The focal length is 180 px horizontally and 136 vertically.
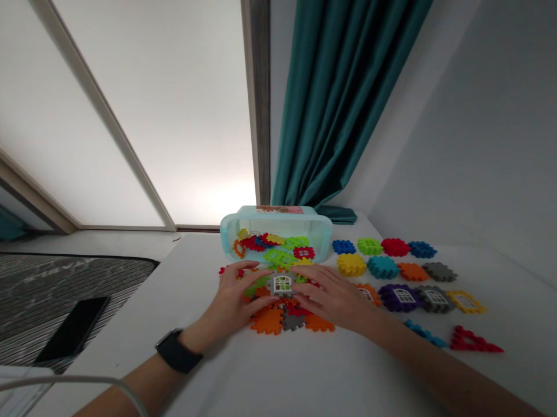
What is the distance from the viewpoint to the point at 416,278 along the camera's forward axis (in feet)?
1.349

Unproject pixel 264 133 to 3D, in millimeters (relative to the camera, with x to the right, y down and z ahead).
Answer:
(-68, -471, 857)

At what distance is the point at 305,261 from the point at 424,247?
1.096 feet

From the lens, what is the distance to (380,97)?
63.2 centimetres

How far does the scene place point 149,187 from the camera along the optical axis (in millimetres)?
1221

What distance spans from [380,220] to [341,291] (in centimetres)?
107.8

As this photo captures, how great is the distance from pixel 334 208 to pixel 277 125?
0.695 m

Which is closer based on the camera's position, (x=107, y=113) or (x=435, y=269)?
(x=435, y=269)

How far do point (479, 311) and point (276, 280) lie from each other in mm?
415

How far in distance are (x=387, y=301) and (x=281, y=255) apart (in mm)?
244

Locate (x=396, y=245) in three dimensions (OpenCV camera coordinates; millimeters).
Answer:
(316, 134, 488)

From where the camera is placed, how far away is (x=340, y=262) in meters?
0.430

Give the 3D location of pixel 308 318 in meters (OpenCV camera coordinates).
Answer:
(0.054, 0.268, 0.330)

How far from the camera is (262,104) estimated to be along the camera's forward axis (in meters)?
0.775

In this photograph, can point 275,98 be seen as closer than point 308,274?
No

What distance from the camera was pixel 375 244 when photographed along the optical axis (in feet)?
1.613

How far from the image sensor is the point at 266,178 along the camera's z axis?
104.1 centimetres

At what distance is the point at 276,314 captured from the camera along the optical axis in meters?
0.332

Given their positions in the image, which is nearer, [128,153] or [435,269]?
[435,269]

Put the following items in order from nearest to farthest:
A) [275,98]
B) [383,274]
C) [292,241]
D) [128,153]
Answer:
1. [383,274]
2. [292,241]
3. [275,98]
4. [128,153]

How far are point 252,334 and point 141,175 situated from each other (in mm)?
1289

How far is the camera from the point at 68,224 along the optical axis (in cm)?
156.4

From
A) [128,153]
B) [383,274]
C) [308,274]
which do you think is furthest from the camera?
[128,153]
